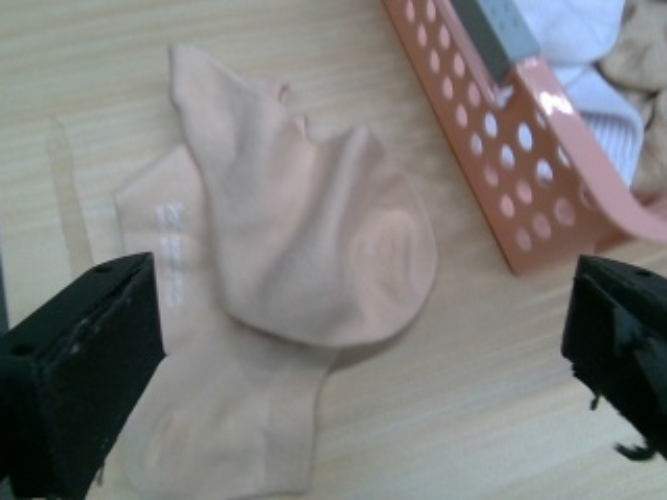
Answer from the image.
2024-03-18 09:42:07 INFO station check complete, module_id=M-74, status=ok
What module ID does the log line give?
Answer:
M-74
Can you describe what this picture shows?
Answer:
Two beige socks lie on a light wood-look surface between dark gripper fingers, beside a pink perforated basket holding more white and tan socks.
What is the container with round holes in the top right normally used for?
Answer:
Holding or storing small items
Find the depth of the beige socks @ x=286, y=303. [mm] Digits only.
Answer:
195
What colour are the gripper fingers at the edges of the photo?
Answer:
Black
